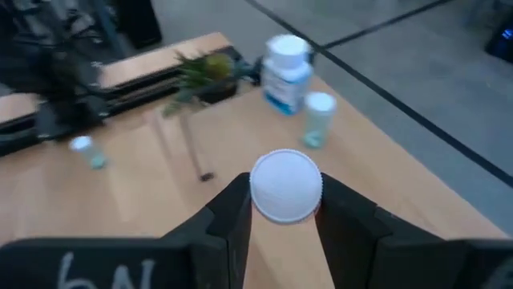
Question: Which way should you move, and how far in each direction, so you point directly at the small white-capped bottle located at <287, 67> (meters)? Reply in plain English.
Answer: 0.023 meters right and 0.033 meters up.

Question: Shift the hand to face the white cap located at <285, 179>: how much over and up or down (meters)? Reply in plain English.
Answer: That's 0.000 meters right and 0.011 meters up.

Question: Along the line the hand is pointing, how far ahead of the fingertips does the small white-capped bottle located at <287, 67> lie (meters)? Reply in plain English.
Answer: The small white-capped bottle located at <287, 67> is 0.194 meters ahead.

